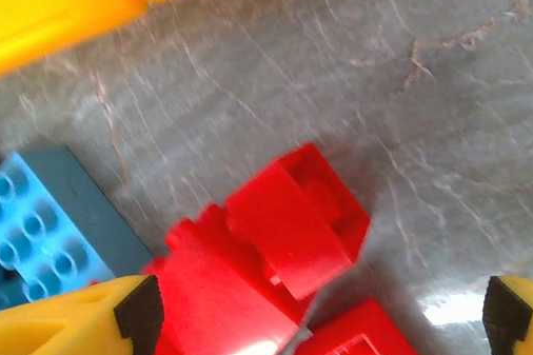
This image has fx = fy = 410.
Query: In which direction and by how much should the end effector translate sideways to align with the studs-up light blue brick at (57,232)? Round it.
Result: 3 in to the left
